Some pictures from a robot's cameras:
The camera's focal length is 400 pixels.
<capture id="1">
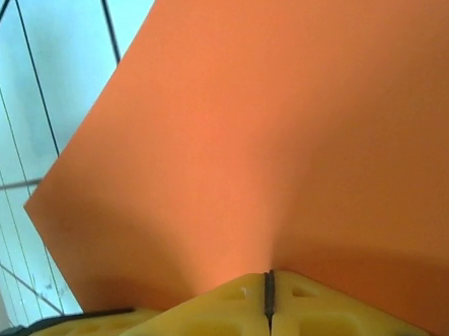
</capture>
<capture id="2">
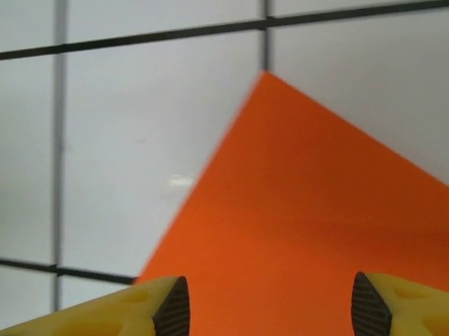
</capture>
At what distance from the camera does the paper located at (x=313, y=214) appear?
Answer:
13.6 centimetres
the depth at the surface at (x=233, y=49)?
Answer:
14.8 centimetres
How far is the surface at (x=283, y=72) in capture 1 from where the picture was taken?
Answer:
7.6 centimetres
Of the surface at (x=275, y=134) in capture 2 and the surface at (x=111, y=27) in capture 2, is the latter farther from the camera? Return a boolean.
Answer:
True
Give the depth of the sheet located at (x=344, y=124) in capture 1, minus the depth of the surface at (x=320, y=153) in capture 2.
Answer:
-6.7 centimetres
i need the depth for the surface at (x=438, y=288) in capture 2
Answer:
12.0 centimetres
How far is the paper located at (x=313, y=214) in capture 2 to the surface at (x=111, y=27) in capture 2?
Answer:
11.6 centimetres
